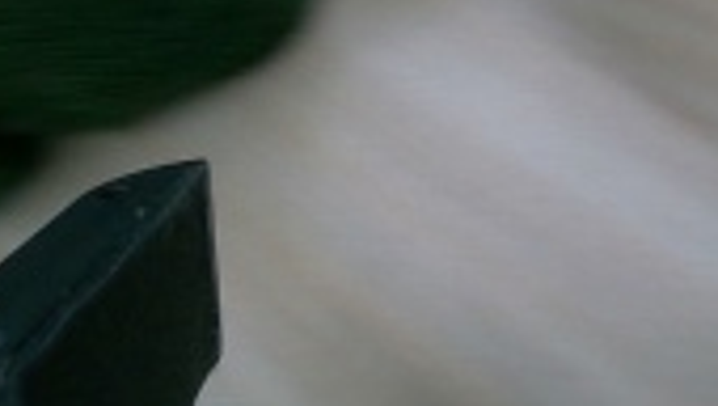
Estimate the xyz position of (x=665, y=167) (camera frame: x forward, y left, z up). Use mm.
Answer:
(132, -46, 5)

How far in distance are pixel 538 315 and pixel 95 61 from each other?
0.238 ft

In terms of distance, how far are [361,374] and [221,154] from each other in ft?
0.147

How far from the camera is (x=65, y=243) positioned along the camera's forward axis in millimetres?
79

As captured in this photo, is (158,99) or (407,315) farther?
(158,99)

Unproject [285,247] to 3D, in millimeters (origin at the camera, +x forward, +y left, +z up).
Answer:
(142, 10, -6)

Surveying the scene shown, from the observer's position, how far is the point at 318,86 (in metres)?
0.154

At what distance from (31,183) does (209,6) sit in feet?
0.143

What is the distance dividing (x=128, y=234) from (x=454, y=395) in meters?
0.060

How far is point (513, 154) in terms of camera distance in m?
0.139

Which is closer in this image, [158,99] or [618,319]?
[618,319]

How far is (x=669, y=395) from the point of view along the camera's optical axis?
0.385ft

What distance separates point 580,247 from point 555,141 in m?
0.018

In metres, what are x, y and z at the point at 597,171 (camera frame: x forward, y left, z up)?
(0.134, -0.036, 0.005)

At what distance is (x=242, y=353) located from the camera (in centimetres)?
13.6

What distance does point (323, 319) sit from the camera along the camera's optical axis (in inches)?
5.31

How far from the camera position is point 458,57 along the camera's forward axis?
0.150 metres

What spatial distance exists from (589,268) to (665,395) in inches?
0.80

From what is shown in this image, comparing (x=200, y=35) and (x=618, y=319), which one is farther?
(x=200, y=35)

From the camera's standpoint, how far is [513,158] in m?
0.139

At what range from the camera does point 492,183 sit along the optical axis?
0.138 metres
